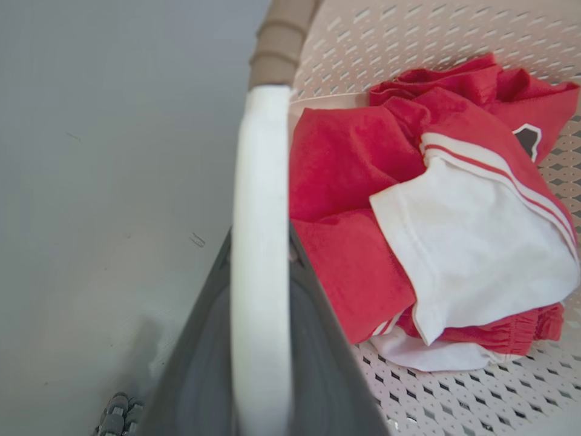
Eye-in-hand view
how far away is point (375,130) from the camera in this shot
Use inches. 6.6
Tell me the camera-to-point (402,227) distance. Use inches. 6.4
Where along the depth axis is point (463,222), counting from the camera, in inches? 6.7
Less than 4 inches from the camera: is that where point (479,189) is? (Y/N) N
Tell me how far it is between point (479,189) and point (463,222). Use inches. 0.8
